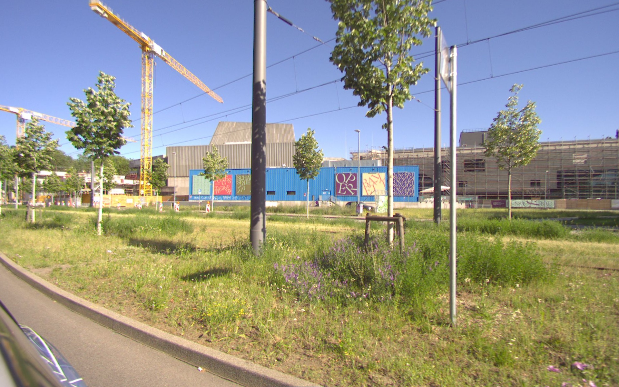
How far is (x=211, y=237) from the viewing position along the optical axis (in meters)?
11.8

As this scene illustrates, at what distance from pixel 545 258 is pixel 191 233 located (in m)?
11.2

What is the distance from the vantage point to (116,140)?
12.5 meters

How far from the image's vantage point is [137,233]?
11.8m

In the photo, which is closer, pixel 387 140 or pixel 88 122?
pixel 387 140

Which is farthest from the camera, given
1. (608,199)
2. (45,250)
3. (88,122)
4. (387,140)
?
(608,199)

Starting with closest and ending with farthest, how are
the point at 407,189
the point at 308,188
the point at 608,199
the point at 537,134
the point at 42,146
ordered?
the point at 537,134 → the point at 42,146 → the point at 407,189 → the point at 308,188 → the point at 608,199

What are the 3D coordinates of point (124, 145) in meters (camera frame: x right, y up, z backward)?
(-6.65, 1.66, -11.86)

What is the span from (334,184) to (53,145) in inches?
1961

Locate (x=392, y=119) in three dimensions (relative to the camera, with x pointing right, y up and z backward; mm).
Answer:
(1474, 1195, -5424)

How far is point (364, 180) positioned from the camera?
62.8m

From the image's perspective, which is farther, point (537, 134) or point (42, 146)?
point (42, 146)

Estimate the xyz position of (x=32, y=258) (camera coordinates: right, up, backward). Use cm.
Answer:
(-657, -154, -776)

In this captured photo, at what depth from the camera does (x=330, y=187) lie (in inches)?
2533

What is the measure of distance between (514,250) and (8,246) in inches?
521

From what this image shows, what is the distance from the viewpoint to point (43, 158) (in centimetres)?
1843

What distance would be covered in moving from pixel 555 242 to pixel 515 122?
6.08 meters

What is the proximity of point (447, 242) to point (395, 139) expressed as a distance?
1882 millimetres

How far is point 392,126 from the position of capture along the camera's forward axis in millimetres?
5343

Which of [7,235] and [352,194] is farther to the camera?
[352,194]

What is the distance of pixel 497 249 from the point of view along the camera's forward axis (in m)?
5.01

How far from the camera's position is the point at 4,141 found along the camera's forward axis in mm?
24900

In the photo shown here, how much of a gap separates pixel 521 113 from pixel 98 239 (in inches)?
671
